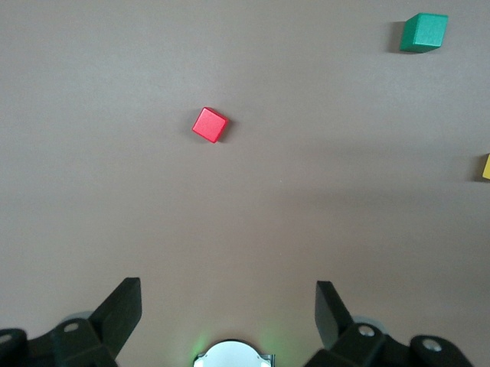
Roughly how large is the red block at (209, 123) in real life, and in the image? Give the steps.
Actual size ~ 5.1 cm
Endpoints: (202, 137), (217, 112)
Apparent size = sqrt((217 - 202)**2 + (137 - 112)**2) = 29 px
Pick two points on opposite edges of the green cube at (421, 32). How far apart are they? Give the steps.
Actual size ~ 6.5 cm
Endpoints: (403, 30), (443, 35)
Apparent size = sqrt((443 - 403)**2 + (35 - 30)**2) = 40 px
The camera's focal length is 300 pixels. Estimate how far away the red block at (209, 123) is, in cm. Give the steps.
Depth = focal length * actual size / apparent size = 300 * 5.1 / 29 = 52.8 cm
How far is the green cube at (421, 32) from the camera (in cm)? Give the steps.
Depth = focal length * actual size / apparent size = 300 * 6.5 / 40 = 48.8 cm
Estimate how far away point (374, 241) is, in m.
0.641
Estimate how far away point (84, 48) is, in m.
0.560
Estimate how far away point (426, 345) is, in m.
0.095
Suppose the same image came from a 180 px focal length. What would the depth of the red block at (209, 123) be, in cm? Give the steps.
Depth = focal length * actual size / apparent size = 180 * 5.1 / 29 = 31.7 cm
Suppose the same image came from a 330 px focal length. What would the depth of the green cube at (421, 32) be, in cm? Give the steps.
Depth = focal length * actual size / apparent size = 330 * 6.5 / 40 = 53.6 cm
